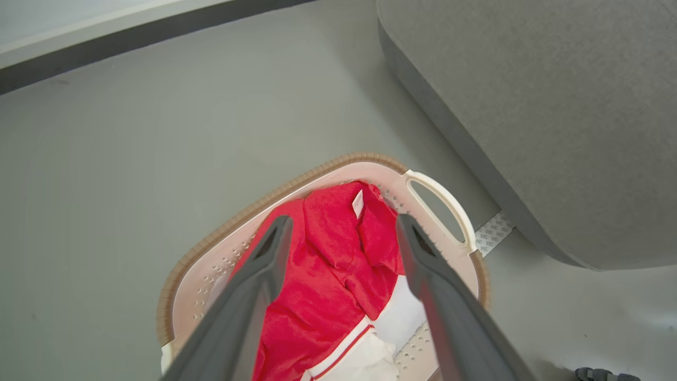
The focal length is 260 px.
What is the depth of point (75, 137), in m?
0.392
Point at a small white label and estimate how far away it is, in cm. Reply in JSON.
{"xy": [358, 202], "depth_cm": 33.3}
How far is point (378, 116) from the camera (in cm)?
50.9
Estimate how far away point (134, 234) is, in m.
0.364
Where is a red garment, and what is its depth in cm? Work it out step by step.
Location: (344, 263)
Edge pixels: (307, 197), (334, 349)
Size in the image = sqrt((334 - 307)^2 + (349 - 197)^2) = 154 px
Real size: about 16.6 cm
Depth = focal length * real size / size in the image = 260 * 16.6 / 154 = 28.0 cm
